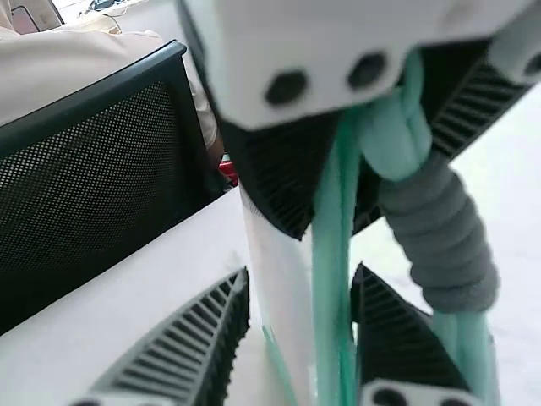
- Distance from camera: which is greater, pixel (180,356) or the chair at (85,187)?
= chair at (85,187)
